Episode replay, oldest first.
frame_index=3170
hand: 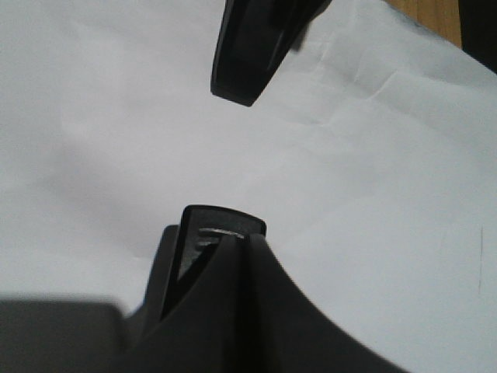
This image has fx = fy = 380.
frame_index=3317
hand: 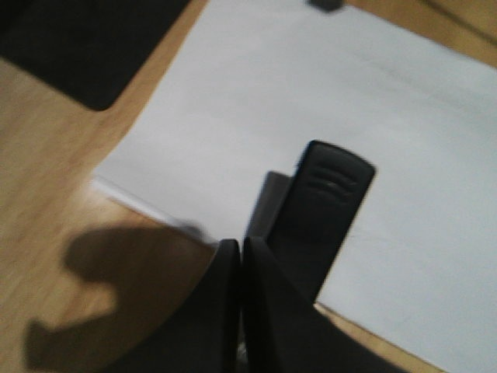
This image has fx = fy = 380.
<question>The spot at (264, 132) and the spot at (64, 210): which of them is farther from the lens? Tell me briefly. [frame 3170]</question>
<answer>I think the spot at (264, 132).</answer>
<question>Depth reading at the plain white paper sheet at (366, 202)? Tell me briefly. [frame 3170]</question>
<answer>Its depth is about 212 millimeters.</answer>
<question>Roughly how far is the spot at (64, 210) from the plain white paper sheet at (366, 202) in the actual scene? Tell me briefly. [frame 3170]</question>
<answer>Roughly 152 millimeters.</answer>
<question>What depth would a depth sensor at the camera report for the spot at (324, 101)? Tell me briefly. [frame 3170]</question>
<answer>The depth is 233 millimeters.</answer>
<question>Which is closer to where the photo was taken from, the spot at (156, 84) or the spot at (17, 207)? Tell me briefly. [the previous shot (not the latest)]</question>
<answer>The spot at (17, 207) is closest.</answer>
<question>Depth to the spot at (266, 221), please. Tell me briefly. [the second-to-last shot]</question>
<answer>Roughly 193 millimeters from the viewpoint.</answer>
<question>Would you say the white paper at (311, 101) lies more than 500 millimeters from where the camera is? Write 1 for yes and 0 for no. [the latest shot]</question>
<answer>0</answer>
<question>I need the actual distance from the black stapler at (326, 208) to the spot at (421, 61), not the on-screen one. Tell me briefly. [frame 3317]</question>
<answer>176 millimeters</answer>
